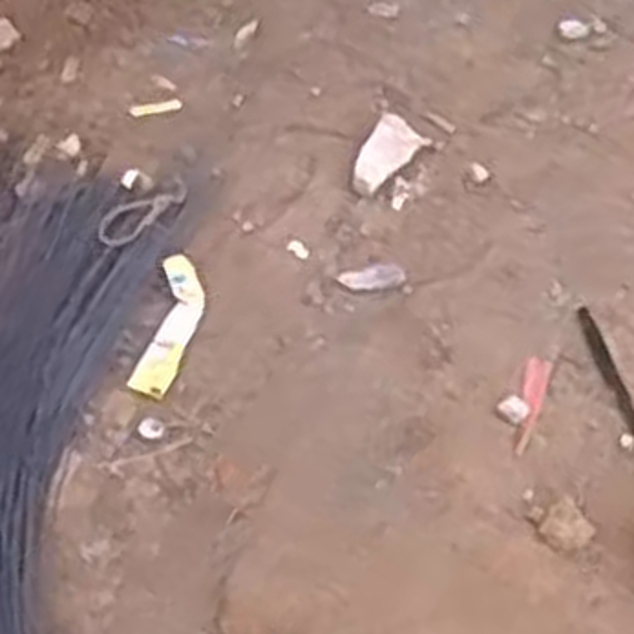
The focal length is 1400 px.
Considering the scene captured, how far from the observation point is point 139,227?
914mm

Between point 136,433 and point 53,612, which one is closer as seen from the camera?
point 53,612

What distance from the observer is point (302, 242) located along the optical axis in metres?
0.924

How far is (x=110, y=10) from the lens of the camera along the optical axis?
1.073 meters

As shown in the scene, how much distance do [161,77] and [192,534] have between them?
39.0cm

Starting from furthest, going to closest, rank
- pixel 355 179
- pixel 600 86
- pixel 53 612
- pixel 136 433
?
pixel 600 86 > pixel 355 179 > pixel 136 433 > pixel 53 612

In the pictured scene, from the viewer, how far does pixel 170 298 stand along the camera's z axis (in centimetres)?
88.3

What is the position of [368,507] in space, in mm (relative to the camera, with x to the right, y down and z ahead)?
(29, 108, 795)

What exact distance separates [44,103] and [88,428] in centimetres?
29.5

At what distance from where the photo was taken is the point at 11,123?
0.990 m

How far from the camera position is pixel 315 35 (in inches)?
42.02

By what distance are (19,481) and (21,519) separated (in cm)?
2.5

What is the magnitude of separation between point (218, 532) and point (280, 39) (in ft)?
1.423

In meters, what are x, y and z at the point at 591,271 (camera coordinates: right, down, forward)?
(0.180, -0.030, 0.935)

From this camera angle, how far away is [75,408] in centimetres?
83.4

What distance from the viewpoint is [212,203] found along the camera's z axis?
0.936 meters

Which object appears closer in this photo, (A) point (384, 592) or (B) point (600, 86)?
(A) point (384, 592)

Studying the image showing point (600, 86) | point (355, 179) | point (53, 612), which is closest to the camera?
point (53, 612)

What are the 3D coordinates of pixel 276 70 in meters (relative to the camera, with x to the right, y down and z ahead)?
(-0.030, -0.183, 1.038)

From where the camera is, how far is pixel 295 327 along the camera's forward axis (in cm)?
87.5

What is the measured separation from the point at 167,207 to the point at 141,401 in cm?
15.4

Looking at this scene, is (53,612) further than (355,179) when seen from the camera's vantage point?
No

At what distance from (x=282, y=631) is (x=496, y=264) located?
12.13 inches
